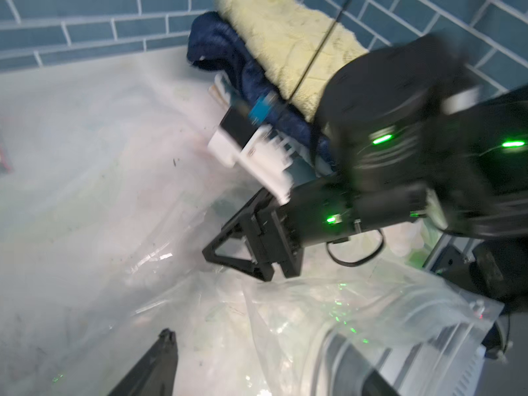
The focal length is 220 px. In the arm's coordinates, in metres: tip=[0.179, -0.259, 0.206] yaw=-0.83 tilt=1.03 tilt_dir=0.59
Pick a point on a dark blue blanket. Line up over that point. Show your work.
Dark blue blanket: at (216, 51)
Spot straight below the gripper: (208, 347)
Offset right in the picture: about -0.036 m (measured parallel to the ground, though from here the point appears right of the landing spot)
Offset up in the picture: about 0.386 m
Picture right, in the arm's axes = (cos(yaw), sin(yaw)) = (cos(-0.83), sin(-0.83)) = (0.675, -0.738)
Picture up, in the arm's axes = (-sin(yaw), cos(yaw)) = (0.738, 0.675)
Move = offset right * picture right + offset up * picture up = -0.036 * (0.675, -0.738) + 0.386 * (0.738, 0.675) = (0.261, 0.287) m
Goal = tip + move = (0.179, -0.259) + (0.261, 0.287) = (0.440, 0.028) m
Length of the move = sqrt(0.261^2 + 0.287^2) = 0.388 m
Already lined up (within 0.02 m)? 0.388 >= 0.02, so no
